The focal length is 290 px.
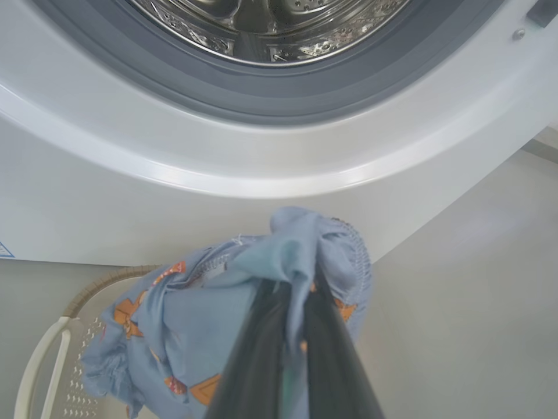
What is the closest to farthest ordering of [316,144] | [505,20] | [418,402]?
[505,20] < [316,144] < [418,402]

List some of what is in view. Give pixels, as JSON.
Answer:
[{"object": "blue bear-print garment", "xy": [210, 326]}]

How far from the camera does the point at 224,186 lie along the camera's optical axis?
0.297 metres

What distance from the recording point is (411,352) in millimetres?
505

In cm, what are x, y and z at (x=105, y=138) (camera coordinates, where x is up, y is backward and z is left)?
(5.8, -24.0, 14.2)

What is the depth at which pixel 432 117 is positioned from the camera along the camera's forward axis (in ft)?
0.822

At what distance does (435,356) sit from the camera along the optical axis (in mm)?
512

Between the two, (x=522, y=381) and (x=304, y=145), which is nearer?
(x=304, y=145)

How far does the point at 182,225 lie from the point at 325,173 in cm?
17.5

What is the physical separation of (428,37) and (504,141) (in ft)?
0.466

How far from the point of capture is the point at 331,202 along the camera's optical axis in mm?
320

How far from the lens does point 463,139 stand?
10.10 inches

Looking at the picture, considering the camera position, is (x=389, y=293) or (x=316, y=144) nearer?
(x=316, y=144)

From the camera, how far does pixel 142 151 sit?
25.7 cm

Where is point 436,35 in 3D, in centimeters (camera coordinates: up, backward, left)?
(12.8, -19.5, -11.6)

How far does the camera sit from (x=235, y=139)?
0.261 meters

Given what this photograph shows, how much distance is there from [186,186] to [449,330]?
579mm

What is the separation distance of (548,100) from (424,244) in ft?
1.661
